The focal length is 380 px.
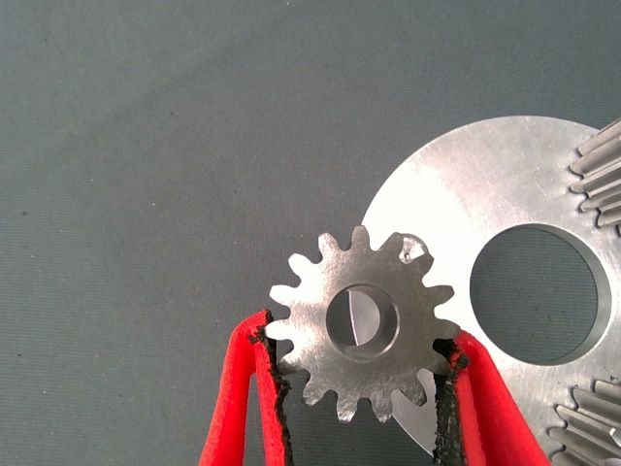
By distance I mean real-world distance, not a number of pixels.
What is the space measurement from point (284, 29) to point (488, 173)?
0.10m

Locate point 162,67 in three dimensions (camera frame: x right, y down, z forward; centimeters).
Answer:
(-6.6, -7.2, 15.9)

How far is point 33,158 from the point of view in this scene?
155 millimetres

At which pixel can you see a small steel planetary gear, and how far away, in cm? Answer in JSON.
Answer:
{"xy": [361, 321], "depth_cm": 12.8}

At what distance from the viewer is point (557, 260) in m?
0.14

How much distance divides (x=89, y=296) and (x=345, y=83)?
13.2 cm

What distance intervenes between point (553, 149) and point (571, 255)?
0.04 metres

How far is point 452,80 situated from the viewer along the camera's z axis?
0.15 m

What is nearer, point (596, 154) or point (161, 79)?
point (596, 154)

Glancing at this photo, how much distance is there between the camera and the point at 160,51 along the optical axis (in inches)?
6.32

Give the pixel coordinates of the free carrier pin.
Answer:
[417,248]

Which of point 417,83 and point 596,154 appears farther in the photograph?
point 417,83

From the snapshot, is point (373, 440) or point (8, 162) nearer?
point (373, 440)

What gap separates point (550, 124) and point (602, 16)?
0.06 m

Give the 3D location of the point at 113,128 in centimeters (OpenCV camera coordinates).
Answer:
(-8.5, -4.5, 15.6)

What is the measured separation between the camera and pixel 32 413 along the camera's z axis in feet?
0.46

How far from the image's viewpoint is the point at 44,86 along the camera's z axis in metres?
0.16

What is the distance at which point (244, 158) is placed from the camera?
0.15 m

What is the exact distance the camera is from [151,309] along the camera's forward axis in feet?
0.47
